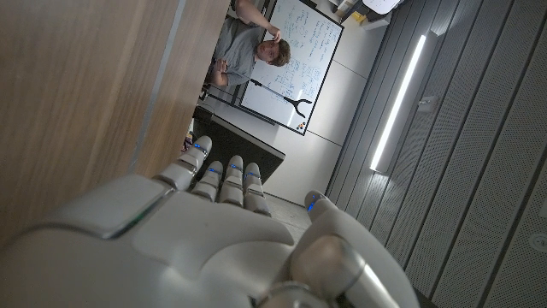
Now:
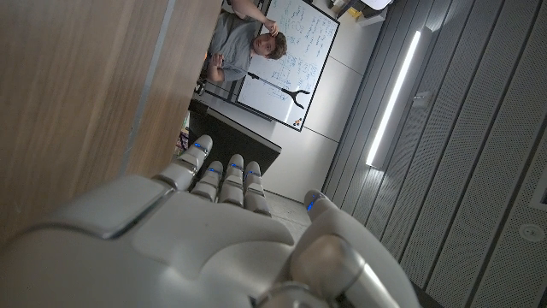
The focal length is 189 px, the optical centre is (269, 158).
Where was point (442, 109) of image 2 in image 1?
[448, 115]
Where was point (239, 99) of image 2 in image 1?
[243, 103]
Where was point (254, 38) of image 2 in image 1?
[257, 43]
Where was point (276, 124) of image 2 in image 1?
[279, 128]
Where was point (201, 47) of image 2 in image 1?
[206, 53]
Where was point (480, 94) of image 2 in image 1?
[488, 99]
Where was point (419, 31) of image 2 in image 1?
[424, 35]
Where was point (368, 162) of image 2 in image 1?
[372, 167]
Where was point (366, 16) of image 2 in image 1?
[370, 20]
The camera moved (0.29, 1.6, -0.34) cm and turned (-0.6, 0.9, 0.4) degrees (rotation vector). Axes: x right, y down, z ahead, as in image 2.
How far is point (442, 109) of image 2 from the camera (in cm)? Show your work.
Same point in image 1: (448, 115)
Lens distortion: small
Corrected for the turn = (448, 115) rotated by (0.6, -0.9, -0.4) degrees = (443, 112)
Shift in y = 112 - 109 = 3 px, too small to triangulate
Depth: about 148.9 cm
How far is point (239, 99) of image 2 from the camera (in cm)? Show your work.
Same point in image 1: (243, 103)
Lens distortion: small
Corrected for the turn = (243, 103) rotated by (0.6, -0.9, -0.4) degrees = (239, 101)
Shift in y = 101 - 99 = 2 px, too small to triangulate
Depth: about 204.1 cm
